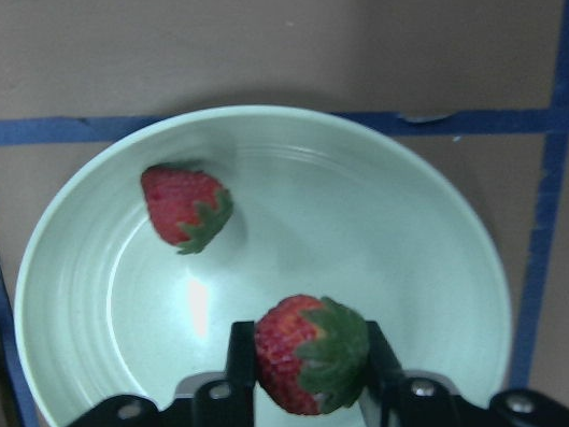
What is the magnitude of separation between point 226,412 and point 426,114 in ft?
0.467

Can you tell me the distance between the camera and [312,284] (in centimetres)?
21.5

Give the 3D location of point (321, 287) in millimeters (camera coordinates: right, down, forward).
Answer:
(16, 32, 215)

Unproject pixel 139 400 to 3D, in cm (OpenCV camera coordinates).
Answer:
(-3.1, 4.0, 10.6)

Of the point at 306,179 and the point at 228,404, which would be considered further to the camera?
the point at 306,179

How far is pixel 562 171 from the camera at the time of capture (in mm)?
208

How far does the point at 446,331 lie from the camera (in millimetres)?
213

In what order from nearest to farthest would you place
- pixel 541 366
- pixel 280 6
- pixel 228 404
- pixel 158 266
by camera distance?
pixel 228 404 < pixel 280 6 < pixel 158 266 < pixel 541 366

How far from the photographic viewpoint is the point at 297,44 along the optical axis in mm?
190

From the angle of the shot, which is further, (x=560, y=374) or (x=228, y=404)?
(x=560, y=374)

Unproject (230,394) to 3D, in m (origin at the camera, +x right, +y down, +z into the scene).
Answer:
(-0.012, 0.040, 0.109)

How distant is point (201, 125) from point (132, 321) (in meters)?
0.095

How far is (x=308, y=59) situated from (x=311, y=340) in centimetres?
10.9

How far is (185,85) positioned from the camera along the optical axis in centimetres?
19.3

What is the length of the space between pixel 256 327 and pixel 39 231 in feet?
0.309

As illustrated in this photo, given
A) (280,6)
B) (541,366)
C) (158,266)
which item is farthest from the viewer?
(541,366)

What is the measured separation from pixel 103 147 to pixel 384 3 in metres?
0.120

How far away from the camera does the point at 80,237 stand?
0.638 feet

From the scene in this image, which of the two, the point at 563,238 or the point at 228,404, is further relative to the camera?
the point at 563,238

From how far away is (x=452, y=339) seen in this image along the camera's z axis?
8.39 inches

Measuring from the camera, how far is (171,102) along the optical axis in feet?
0.640

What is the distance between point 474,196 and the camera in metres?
0.210

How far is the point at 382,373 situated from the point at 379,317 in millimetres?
100
